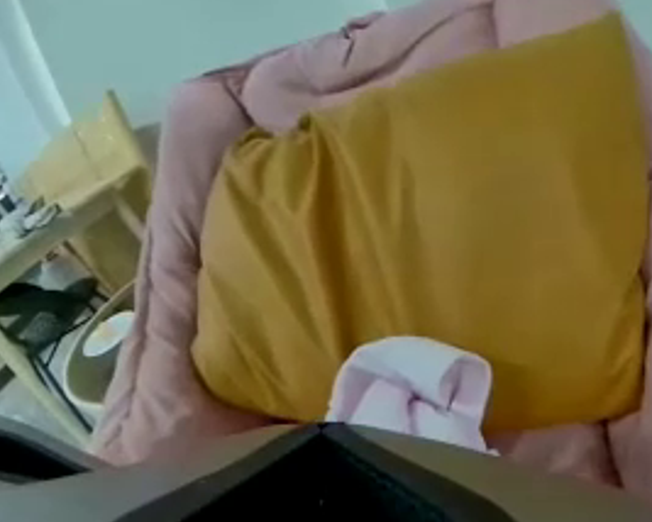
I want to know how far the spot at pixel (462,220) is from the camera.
27.8 cm
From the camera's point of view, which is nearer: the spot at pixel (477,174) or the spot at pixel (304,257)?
the spot at pixel (477,174)
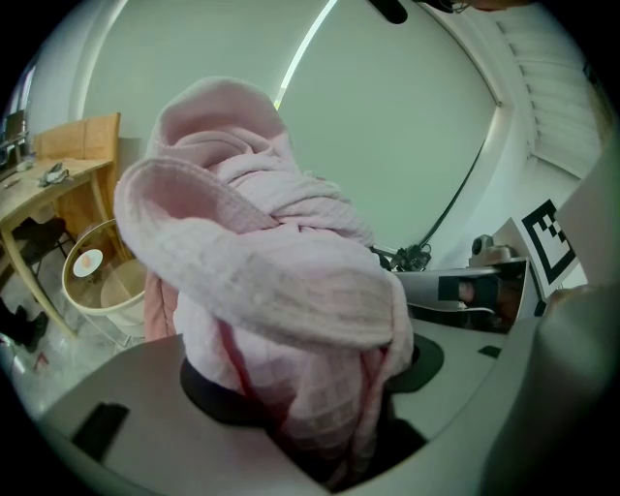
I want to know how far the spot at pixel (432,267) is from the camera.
129.4 cm
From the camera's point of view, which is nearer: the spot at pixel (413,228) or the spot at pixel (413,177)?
the spot at pixel (413,177)
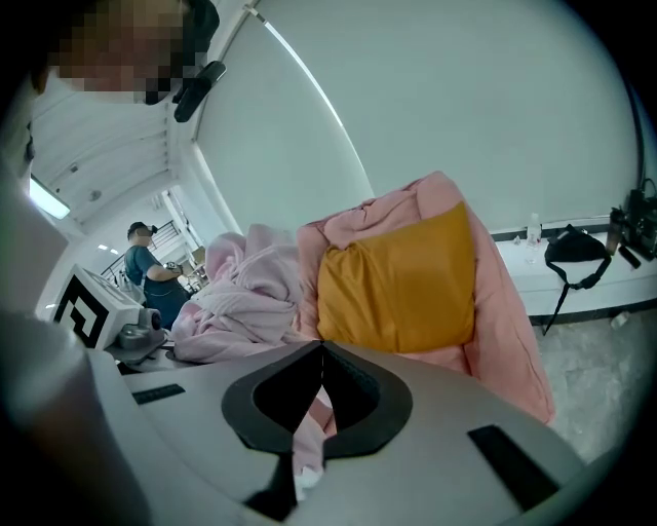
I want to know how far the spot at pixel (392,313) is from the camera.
37.3 cm
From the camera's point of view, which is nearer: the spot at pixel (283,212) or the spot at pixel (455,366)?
the spot at pixel (455,366)
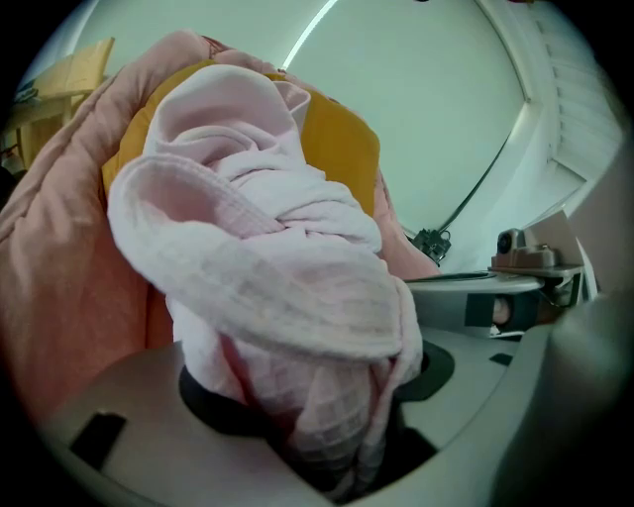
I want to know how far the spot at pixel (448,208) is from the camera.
108.7 cm
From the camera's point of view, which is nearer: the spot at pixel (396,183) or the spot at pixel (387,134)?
the spot at pixel (387,134)
